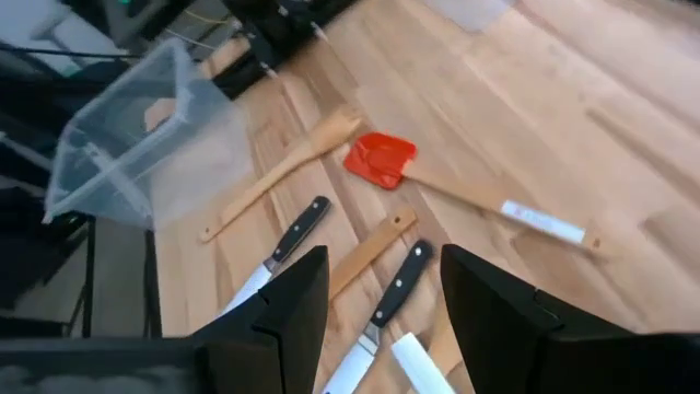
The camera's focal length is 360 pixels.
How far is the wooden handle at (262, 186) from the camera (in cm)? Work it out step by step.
Physical size: about 30.0 cm
Endpoints: (199, 236), (357, 112)
Size in pixels = sqrt((357 - 199)^2 + (236 - 112)^2) = 201 px
Depth = focal length * physical size / size in pixels = 360 * 30.0 / 201 = 53.7 cm
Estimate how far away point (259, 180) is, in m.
0.526
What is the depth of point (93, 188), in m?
0.460
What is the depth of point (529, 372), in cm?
6.2
